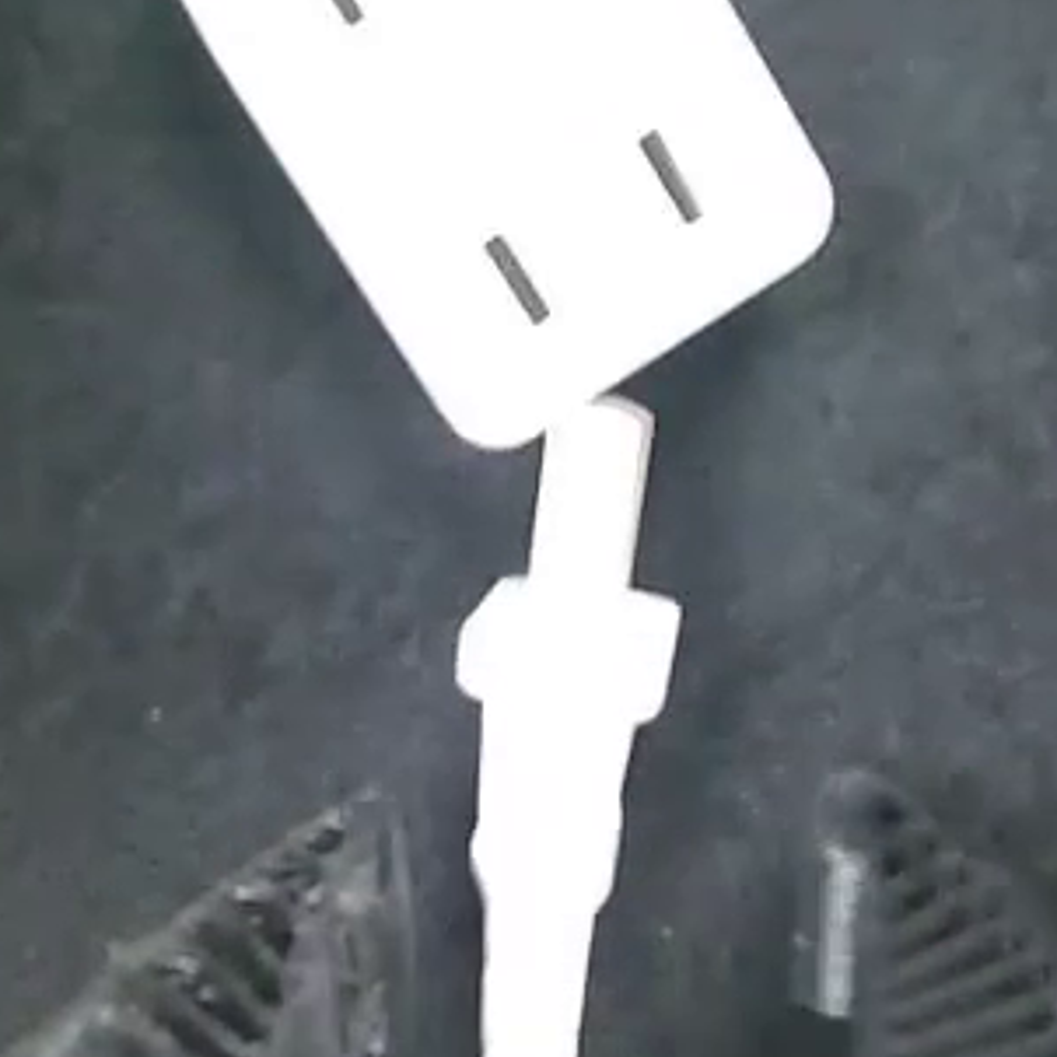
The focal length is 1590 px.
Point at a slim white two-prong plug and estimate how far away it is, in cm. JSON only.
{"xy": [565, 750], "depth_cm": 12.2}
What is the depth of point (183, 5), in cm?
11.8
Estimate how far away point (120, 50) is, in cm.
11.9
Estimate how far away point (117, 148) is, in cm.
12.0
